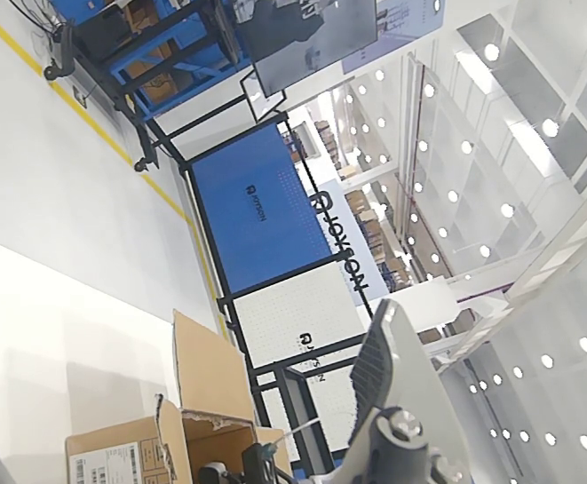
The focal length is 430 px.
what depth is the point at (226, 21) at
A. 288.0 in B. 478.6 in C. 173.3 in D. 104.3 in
D. 104.3 in
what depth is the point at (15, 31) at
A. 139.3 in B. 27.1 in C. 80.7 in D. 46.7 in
C. 80.7 in
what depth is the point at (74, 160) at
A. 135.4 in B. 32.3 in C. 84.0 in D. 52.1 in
C. 84.0 in
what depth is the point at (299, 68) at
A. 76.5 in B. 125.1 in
B. 125.1 in
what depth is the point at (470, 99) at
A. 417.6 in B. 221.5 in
B. 221.5 in
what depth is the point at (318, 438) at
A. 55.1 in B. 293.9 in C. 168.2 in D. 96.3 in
A. 55.1 in
